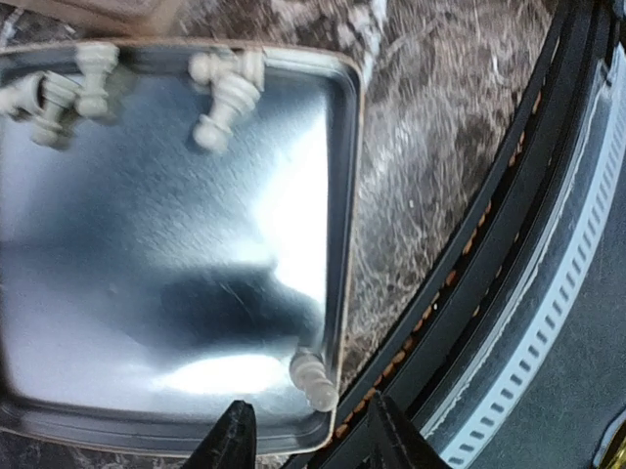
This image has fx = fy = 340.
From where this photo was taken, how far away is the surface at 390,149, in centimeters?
14.0 cm

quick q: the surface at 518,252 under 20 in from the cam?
yes

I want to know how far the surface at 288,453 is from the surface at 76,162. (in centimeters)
15.3 cm

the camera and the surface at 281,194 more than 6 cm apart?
yes

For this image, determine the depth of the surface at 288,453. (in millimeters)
130 mm

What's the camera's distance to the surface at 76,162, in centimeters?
10.9 cm

